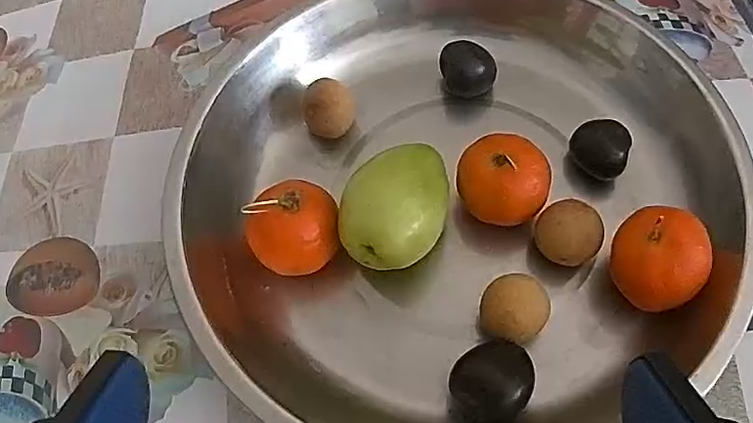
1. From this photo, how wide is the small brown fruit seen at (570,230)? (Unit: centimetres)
2.6 cm
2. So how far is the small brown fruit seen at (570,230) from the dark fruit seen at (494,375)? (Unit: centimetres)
6.3 cm
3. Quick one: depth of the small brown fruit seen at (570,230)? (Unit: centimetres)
21.7 cm
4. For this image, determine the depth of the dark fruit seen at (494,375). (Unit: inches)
7.5 in
